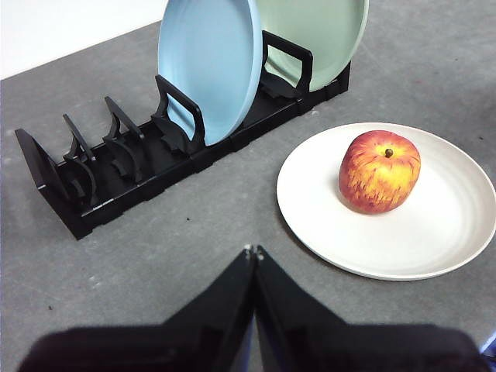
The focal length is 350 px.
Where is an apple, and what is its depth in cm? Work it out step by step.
Pixel: (380, 170)
Edges: (359, 210), (397, 135)
Size in the image = sqrt((397 - 359)**2 + (210 - 135)**2) = 84 px
Real size ~ 7.8 cm
Distance from the camera = focal length * real size / size in the image = 350 * 7.8 / 84 = 32.5 cm
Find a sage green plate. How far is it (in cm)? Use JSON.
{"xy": [328, 27], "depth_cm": 44.8}
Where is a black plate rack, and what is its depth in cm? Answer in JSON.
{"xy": [102, 180], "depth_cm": 40.7}
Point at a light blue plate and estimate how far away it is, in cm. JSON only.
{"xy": [211, 38], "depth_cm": 42.0}
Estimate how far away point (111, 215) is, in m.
0.39
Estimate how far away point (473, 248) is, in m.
0.30
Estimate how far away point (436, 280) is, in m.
0.30
